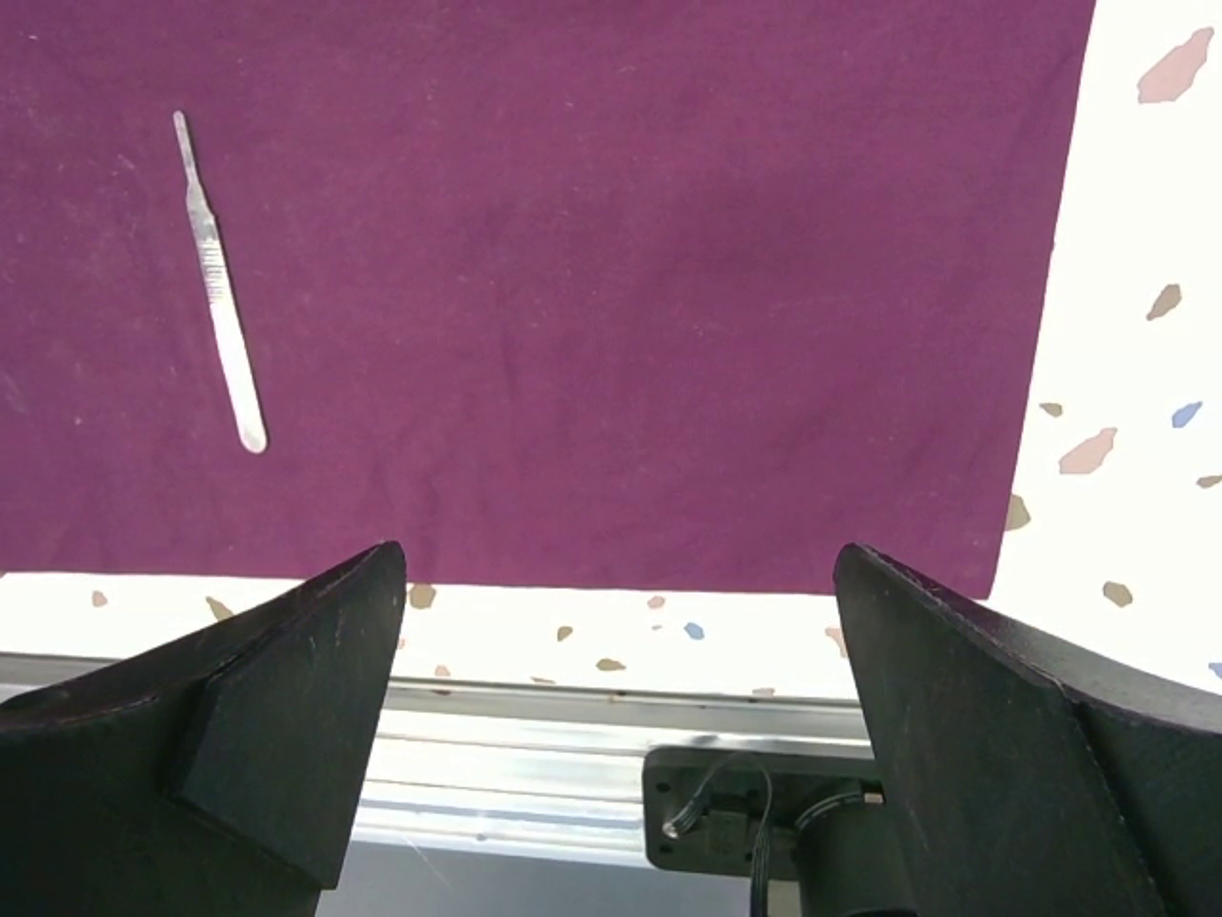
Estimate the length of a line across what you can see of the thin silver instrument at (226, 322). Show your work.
Physical size ≈ 12.6 cm
Opposite edges: (179, 111), (256, 454)
Size in the image = √((256 - 179)² + (454 - 111)²) = 352 px
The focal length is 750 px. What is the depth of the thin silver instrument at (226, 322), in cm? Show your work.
Depth = focal length · physical size / size in the image = 750 · 12.6 / 352 = 26.8 cm
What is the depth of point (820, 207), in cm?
23.7
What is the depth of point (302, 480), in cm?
30.7
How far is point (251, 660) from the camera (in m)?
0.088
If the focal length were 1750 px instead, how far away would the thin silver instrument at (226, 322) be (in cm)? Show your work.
Depth = focal length · physical size / size in the image = 1750 · 12.6 / 352 = 62.6 cm
